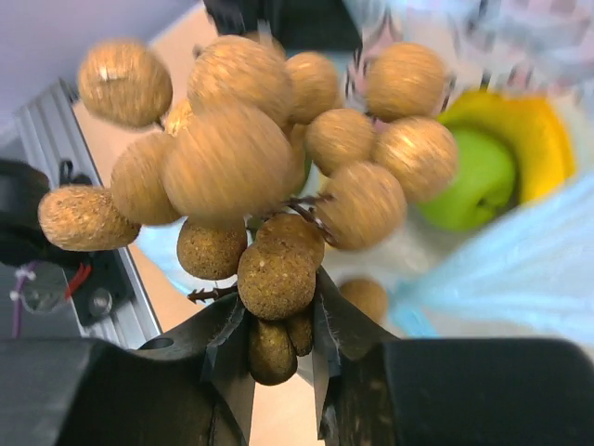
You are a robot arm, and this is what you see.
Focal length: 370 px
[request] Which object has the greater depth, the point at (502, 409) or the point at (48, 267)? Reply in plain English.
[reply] The point at (48, 267) is further away.
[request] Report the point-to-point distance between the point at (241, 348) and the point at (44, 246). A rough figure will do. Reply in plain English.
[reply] Looks like 0.34 m.
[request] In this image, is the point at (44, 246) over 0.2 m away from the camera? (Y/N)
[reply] Y
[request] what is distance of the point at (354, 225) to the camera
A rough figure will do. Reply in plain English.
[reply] The depth is 0.11 m.
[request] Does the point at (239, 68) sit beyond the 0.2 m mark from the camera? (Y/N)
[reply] N
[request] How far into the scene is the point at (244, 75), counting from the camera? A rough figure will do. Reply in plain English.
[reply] It's roughly 0.09 m from the lens.
